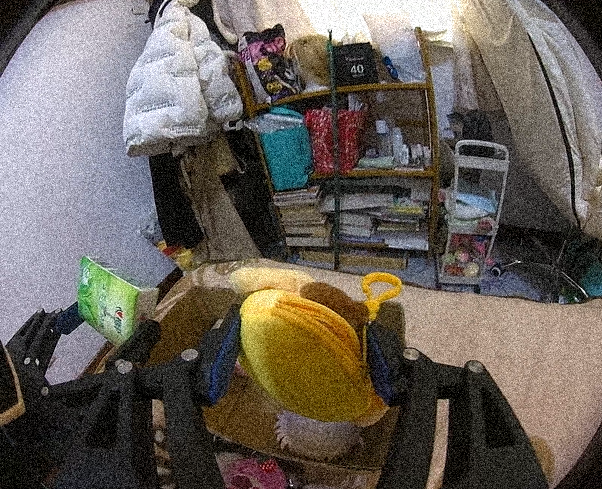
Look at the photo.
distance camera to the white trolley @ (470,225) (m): 0.609
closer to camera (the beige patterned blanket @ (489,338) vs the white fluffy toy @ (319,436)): white fluffy toy
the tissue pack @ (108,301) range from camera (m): 0.115
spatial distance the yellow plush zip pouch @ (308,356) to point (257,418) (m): 0.200
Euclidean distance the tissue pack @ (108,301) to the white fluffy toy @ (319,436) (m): 0.191
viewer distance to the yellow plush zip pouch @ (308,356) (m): 0.089
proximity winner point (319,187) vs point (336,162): point (336,162)
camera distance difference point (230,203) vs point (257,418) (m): 0.767
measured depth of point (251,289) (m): 0.123
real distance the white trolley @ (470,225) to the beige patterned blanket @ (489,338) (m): 0.531
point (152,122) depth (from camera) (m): 0.511
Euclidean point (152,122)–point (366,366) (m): 0.762
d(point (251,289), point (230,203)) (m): 0.927
